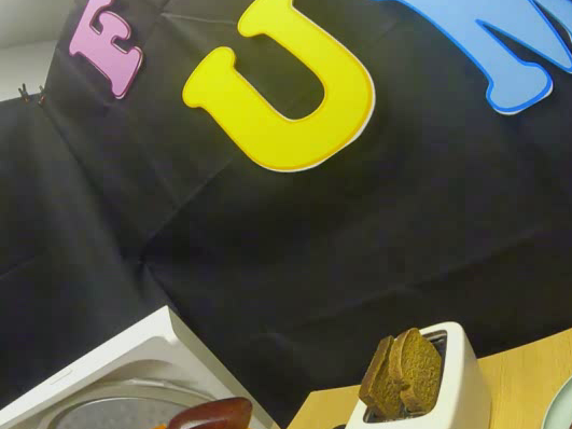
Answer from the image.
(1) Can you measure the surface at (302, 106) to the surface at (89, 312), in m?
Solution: 0.693 m
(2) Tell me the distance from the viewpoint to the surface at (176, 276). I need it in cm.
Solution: 80.9 cm
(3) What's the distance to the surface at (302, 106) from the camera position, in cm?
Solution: 52.3 cm
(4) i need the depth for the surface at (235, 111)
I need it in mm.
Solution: 585 mm
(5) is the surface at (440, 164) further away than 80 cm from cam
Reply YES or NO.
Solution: NO
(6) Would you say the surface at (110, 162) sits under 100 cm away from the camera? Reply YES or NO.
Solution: YES
